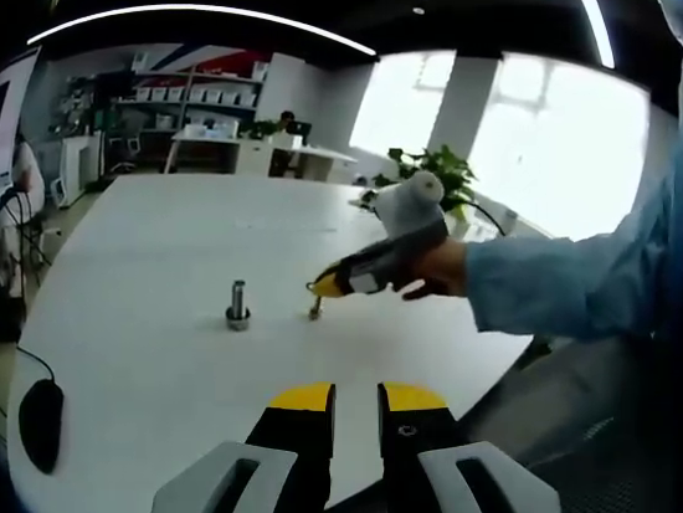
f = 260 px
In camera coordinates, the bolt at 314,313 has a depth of 39.5 cm.
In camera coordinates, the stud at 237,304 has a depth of 31.8 cm.
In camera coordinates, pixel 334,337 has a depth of 36.9 cm.
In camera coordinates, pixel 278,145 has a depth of 305.1 cm.
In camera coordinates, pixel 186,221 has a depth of 56.9 cm.
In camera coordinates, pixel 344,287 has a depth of 31.2 cm.
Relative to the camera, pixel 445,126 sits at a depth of 270.5 cm.
